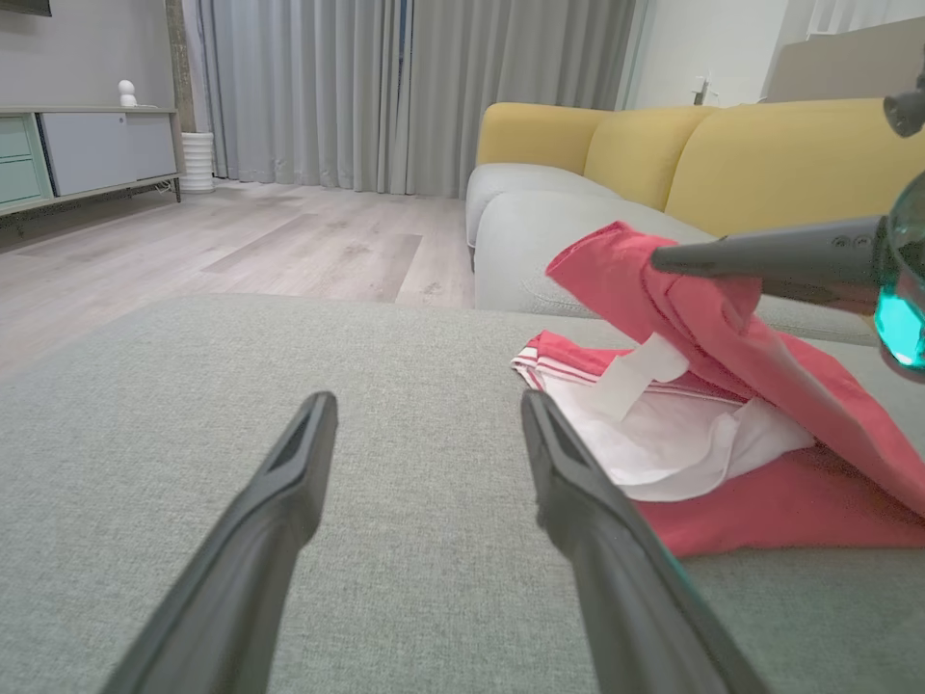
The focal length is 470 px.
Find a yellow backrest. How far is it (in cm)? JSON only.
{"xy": [805, 162], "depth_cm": 92.2}
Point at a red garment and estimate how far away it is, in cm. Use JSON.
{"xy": [847, 493], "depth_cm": 23.5}
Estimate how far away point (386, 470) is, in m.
0.25
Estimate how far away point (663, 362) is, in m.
0.24
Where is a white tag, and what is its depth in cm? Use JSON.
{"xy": [654, 362], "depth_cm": 24.0}
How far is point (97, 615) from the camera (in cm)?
17.9
